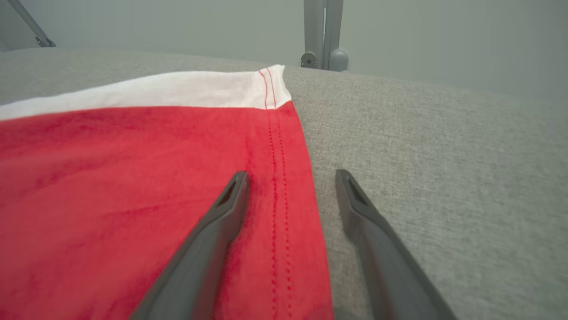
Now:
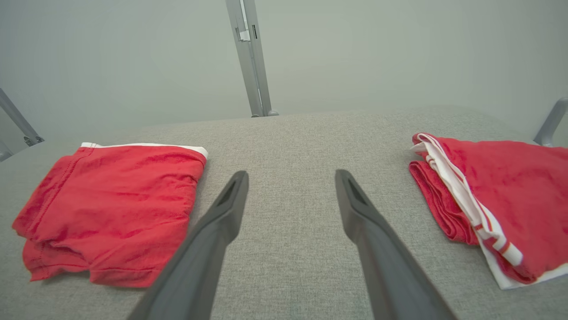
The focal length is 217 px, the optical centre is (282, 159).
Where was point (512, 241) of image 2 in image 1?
out of view
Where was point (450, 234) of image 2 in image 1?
out of view
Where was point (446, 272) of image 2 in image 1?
out of view
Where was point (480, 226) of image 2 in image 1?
out of view
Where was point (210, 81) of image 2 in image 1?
out of view
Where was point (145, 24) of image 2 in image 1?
out of view
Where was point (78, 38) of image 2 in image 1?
out of view
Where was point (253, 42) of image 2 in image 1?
out of view
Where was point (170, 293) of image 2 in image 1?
on the gripper
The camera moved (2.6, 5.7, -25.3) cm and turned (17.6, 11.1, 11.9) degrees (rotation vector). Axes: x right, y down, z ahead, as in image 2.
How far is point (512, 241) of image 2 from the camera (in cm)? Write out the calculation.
In image 1: out of view, so can't triangulate
Depth ≈ 15.7 cm
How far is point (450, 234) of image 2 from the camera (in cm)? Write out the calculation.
In image 1: out of view, so can't triangulate
Depth ≈ 18.4 cm
